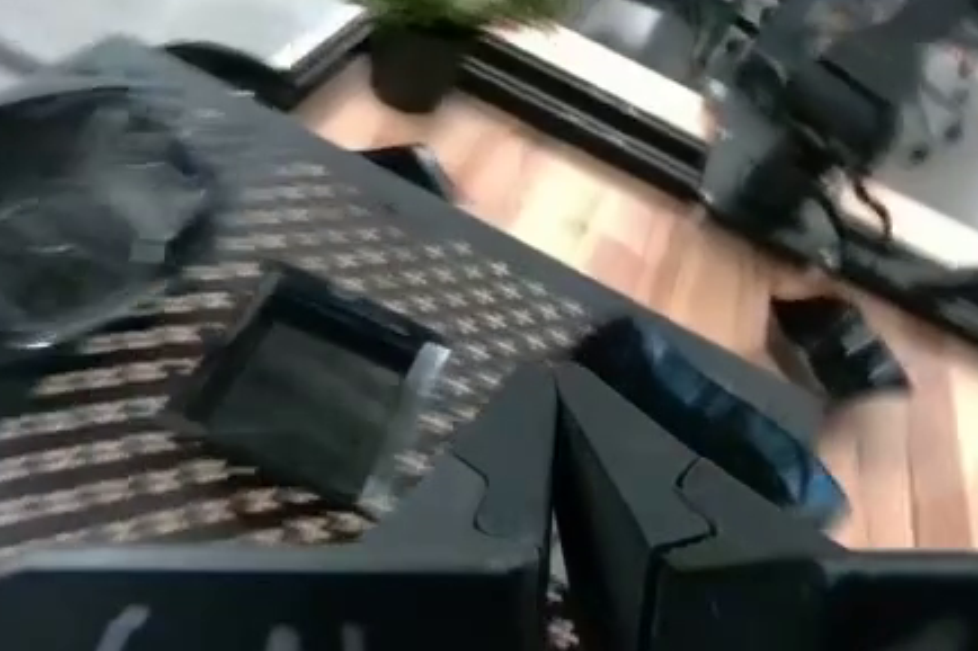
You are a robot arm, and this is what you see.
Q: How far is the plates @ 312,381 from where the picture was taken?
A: 21 centimetres.
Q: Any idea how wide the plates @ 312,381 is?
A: 6 centimetres.
